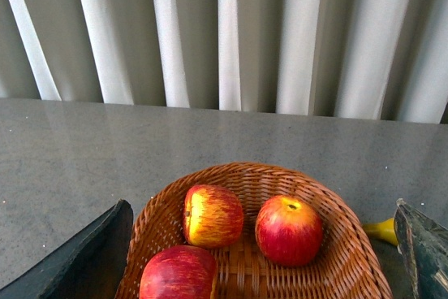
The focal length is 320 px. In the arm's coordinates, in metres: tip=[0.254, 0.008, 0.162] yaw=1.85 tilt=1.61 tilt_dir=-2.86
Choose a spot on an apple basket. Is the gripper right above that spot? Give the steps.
Apple basket: at (257, 289)
Where the gripper would land: below the image
Gap right in the image ≈ 0.022 m
Gap up in the image ≈ 0.139 m
Image right, in the arm's axes = (cos(yaw), sin(yaw)) = (cos(1.85), sin(1.85)) = (-0.276, 0.961)
Image up, in the arm's axes = (-sin(yaw), cos(yaw)) = (-0.961, -0.276)
Move = gap right × image right + gap up × image up = 0.022 × (-0.276, 0.961) + 0.139 × (-0.961, -0.276) = (-0.140, -0.017) m
New position = tip + move = (0.254, 0.008) + (-0.140, -0.017) = (0.114, -0.009) m
Length of the move = √((-0.140)² + (-0.017)²) = 0.141 m
Lined up (within 0.02 m)? 0.141 ≥ 0.02, so no
